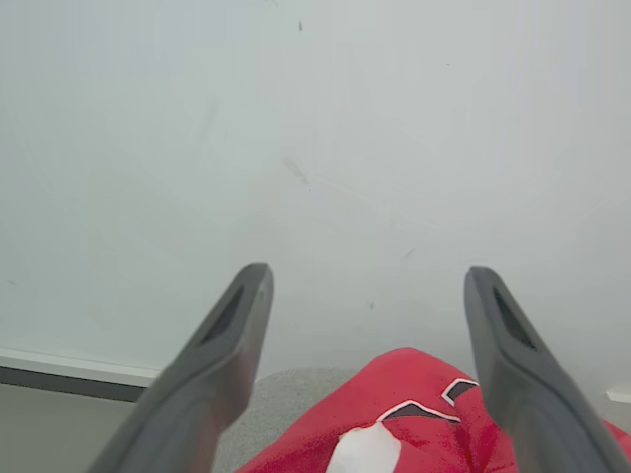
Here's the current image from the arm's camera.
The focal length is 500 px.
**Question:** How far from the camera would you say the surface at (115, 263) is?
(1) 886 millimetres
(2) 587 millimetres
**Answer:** 2

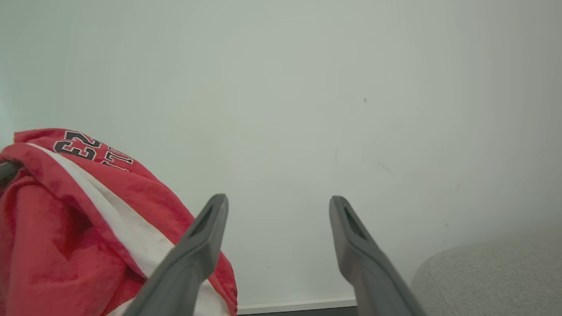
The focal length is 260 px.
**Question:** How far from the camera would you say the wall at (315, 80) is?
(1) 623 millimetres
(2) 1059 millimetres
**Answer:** 1

